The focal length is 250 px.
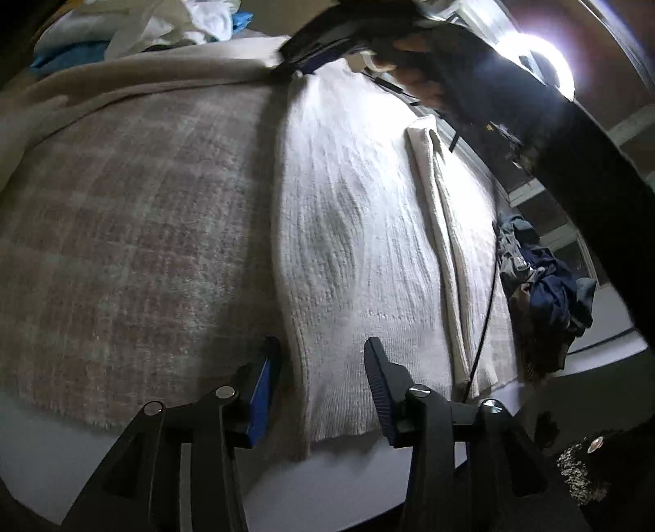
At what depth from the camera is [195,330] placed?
0.434 ft

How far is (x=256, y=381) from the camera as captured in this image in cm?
8.8

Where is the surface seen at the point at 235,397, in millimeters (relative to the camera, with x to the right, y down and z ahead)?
(-31, 42, 75)

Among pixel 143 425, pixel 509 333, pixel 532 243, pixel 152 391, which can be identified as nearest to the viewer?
pixel 143 425

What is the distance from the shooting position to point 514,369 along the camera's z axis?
0.336m

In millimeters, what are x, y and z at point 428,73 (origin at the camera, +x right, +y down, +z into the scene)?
(93, -183, 156)

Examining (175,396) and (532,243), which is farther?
(532,243)

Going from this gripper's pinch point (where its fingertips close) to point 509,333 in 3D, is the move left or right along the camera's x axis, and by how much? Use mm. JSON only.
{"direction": "right", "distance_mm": 339}

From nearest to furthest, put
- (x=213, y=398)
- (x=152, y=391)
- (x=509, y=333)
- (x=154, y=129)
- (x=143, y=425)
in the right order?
(x=143, y=425)
(x=213, y=398)
(x=152, y=391)
(x=154, y=129)
(x=509, y=333)

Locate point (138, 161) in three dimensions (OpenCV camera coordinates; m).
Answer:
(-0.144, -0.089, 0.139)

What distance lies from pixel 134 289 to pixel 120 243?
0.033m

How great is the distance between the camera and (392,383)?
0.088 m

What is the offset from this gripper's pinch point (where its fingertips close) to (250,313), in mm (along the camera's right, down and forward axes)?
(-47, -11, 25)

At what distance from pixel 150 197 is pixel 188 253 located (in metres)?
0.054

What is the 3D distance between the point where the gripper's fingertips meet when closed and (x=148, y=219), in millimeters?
138

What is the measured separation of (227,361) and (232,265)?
2.49 inches

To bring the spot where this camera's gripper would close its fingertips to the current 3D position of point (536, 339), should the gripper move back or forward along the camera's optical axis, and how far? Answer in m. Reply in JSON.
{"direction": "forward", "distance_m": 0.253}

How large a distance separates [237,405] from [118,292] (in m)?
0.105

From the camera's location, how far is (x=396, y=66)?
17.2cm

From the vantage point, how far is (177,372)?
0.386 ft

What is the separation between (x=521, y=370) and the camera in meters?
0.360

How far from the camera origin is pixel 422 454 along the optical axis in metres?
0.051

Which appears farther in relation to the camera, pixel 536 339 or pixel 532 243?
pixel 532 243

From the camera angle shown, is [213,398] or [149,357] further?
[149,357]

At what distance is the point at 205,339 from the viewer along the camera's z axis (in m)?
0.134

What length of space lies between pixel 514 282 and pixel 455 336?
1.096 ft
